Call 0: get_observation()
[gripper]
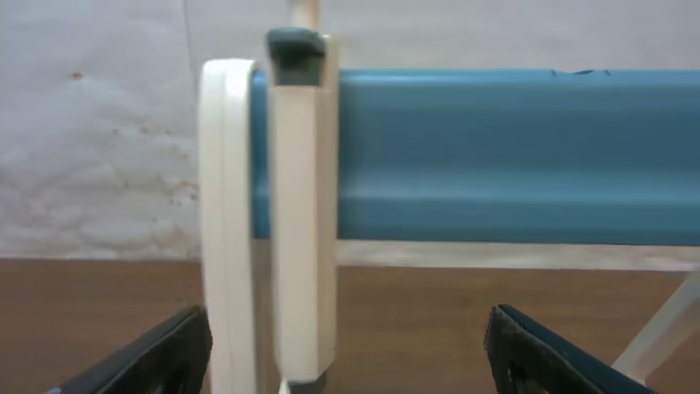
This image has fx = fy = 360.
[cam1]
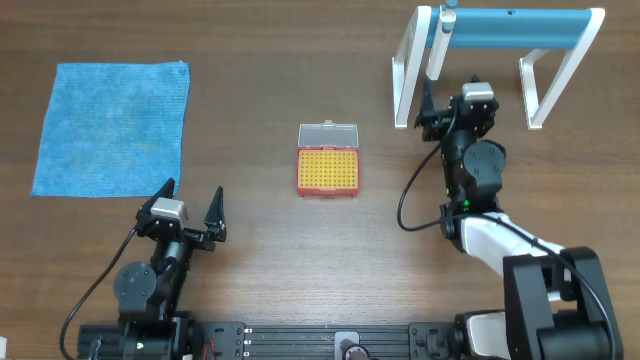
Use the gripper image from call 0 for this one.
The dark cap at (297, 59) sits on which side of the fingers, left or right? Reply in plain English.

The dark cap at (297, 59)? left.

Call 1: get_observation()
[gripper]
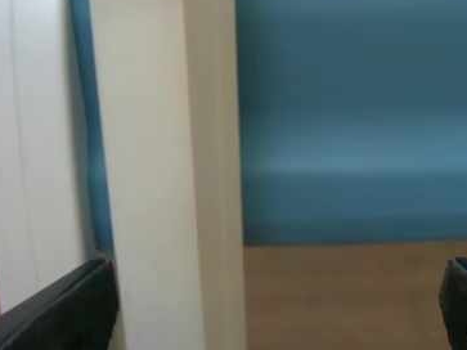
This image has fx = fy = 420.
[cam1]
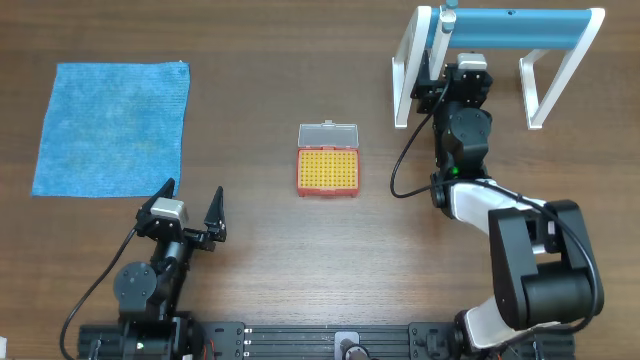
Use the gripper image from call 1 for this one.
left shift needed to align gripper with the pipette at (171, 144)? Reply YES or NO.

YES.

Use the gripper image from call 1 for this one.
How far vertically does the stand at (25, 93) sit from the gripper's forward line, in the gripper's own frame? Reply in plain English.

I'd say 39 mm up.

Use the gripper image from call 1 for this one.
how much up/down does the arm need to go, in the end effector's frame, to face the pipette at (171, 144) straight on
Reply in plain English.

That's 36 mm up, gripper frame.

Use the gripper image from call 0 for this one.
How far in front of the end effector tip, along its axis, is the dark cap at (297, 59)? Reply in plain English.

About 55 mm along the axis.

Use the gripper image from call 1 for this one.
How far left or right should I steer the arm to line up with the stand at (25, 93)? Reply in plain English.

Something like 54 mm left.

